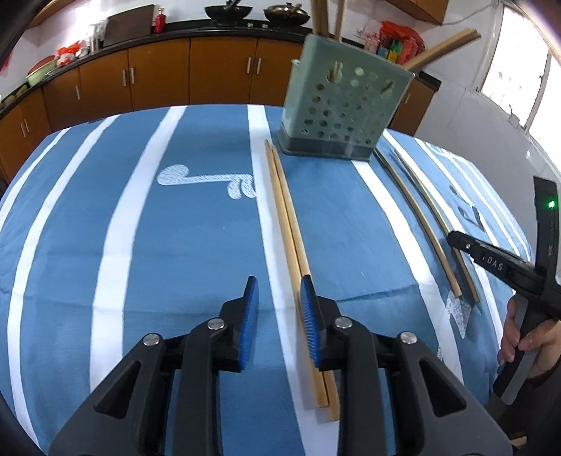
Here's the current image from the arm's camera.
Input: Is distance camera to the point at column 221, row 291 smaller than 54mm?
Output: No.
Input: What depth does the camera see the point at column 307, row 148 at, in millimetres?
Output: Looking through the camera, the point at column 307, row 148 is about 242mm away.
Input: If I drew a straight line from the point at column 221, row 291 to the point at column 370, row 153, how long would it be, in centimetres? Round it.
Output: A string stretched from the point at column 221, row 291 to the point at column 370, row 153 would measure 25cm.
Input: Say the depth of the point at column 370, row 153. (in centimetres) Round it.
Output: The distance from the camera to the point at column 370, row 153 is 26cm.
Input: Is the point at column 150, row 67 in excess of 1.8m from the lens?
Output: No.
